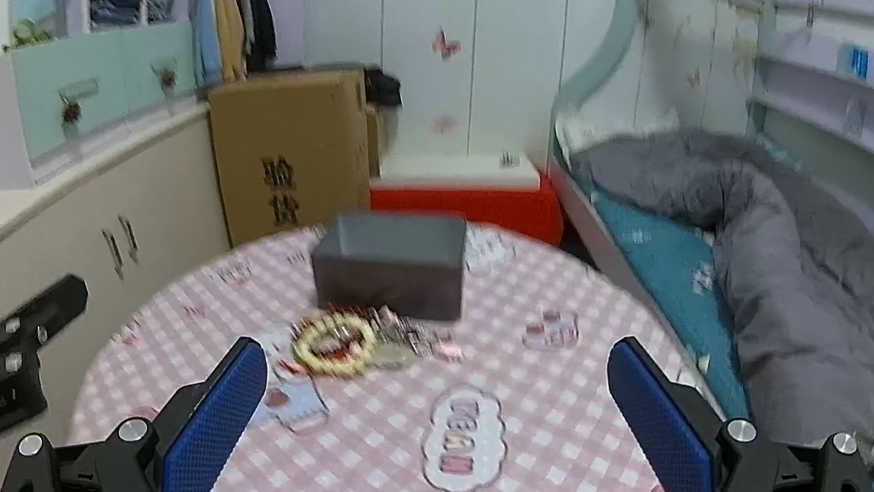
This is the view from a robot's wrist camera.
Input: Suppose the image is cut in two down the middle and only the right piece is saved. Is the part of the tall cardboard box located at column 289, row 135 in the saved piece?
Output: no
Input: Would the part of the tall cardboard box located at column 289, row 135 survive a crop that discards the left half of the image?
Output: no
